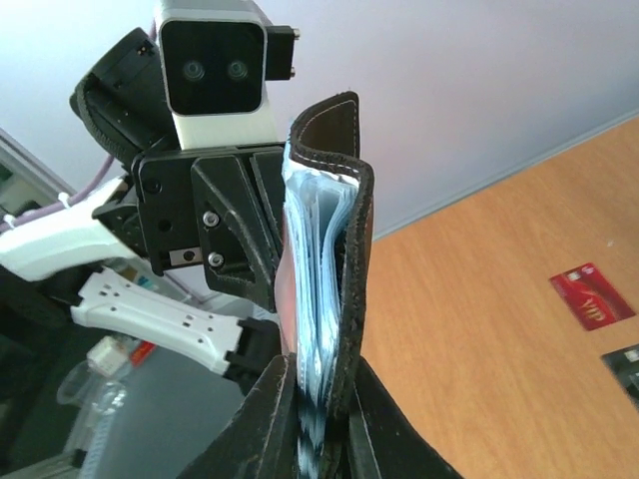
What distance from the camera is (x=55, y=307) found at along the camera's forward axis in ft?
1.451

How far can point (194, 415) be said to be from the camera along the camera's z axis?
0.663 m

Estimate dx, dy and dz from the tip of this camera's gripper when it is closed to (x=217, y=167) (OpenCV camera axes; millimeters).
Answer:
(-43, -64, 73)

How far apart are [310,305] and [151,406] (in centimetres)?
78.7

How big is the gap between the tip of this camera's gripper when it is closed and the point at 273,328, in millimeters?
440

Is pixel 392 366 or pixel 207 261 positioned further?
pixel 392 366

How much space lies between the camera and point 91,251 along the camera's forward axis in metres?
0.363

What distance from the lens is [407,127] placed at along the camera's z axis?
66.8cm

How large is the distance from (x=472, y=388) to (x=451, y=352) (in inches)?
2.12

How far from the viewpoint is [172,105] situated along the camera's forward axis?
6.76 inches

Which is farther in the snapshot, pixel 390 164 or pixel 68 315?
pixel 390 164

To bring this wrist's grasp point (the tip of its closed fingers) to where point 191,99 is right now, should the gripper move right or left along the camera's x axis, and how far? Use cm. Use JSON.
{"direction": "left", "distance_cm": 5.6}

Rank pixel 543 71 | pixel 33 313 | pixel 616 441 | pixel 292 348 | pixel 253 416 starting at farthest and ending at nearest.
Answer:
pixel 543 71 > pixel 33 313 > pixel 616 441 > pixel 292 348 > pixel 253 416

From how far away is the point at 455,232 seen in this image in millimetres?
640

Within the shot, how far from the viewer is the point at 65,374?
8.998 ft

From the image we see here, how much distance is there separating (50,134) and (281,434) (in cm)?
74.6

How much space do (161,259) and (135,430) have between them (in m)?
0.665

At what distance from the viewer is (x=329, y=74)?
1.989ft

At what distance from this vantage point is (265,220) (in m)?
0.154

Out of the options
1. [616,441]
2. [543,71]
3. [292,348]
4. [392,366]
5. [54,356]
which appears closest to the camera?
[292,348]

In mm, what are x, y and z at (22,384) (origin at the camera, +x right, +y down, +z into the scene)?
(-2289, 1153, 3020)

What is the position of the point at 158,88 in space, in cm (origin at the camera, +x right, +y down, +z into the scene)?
(-9.5, -8.9, 23.3)

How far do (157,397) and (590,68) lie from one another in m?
0.951

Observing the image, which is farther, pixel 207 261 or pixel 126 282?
pixel 126 282

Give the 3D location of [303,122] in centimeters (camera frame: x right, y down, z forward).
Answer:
(-0.4, -3.4, 11.6)

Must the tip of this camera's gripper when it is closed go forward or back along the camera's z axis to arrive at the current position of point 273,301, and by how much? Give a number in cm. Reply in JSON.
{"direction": "forward", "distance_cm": 4.3}

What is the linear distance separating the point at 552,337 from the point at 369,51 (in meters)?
0.462
